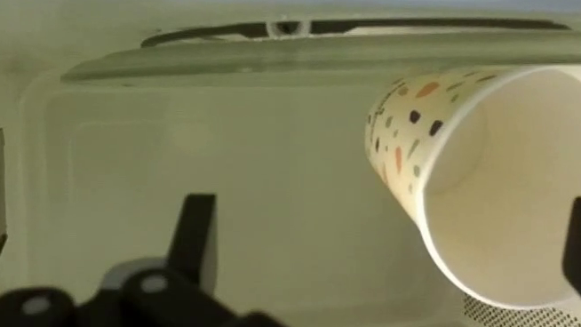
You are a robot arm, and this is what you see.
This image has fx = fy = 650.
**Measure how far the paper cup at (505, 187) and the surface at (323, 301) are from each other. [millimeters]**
Around 224 mm.

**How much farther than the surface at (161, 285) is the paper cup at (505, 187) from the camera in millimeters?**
Around 187 mm.

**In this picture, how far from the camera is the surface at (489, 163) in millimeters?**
Around 316 mm.

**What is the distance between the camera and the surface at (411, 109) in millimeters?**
Around 256 mm.

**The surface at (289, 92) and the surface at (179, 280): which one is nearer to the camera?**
The surface at (179, 280).

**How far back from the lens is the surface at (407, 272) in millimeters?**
Around 510 mm.

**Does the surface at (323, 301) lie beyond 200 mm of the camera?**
Yep.

